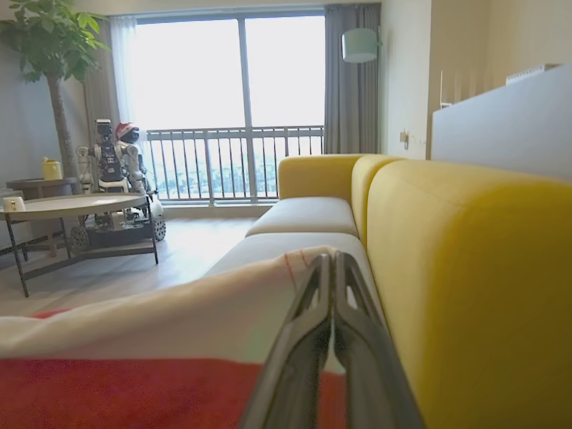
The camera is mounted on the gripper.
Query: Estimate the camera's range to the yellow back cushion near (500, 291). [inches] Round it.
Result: That's 18 in.
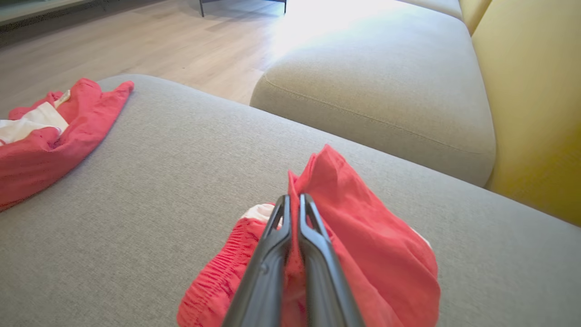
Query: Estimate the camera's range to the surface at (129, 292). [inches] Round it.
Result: That's 7 in.
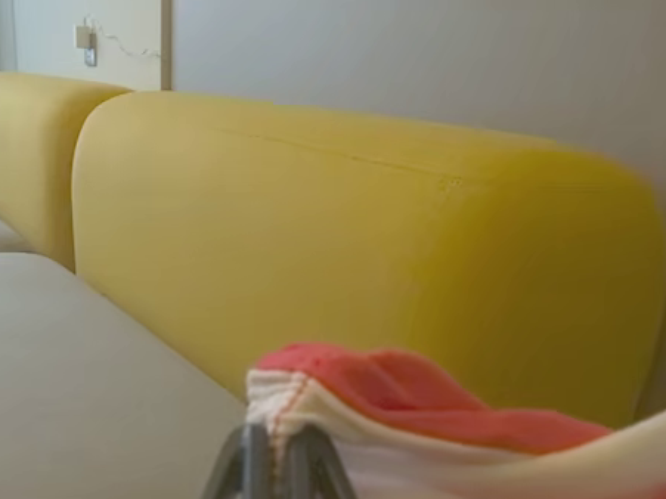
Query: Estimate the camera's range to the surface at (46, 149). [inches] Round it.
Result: That's 64 in.
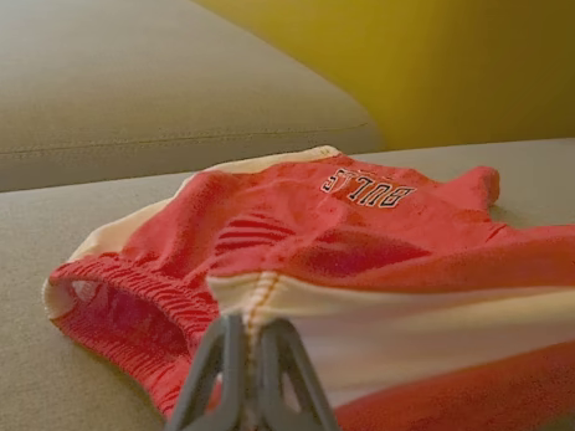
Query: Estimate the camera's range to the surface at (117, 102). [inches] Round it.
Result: That's 25 in.
